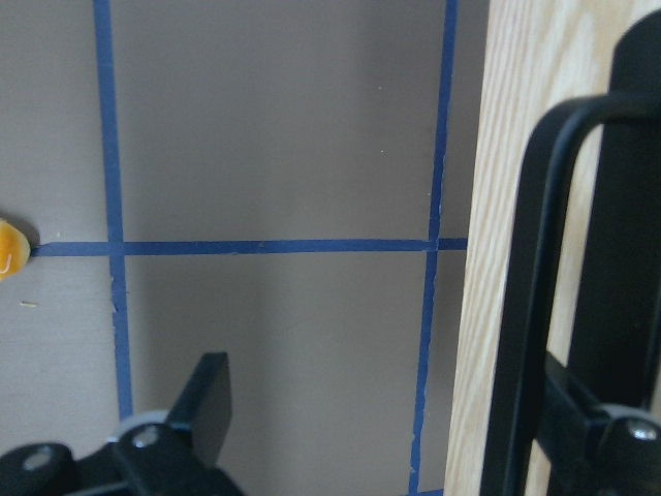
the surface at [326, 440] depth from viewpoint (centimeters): 39.7
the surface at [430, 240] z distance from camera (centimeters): 39.1
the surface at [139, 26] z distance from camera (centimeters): 31.3
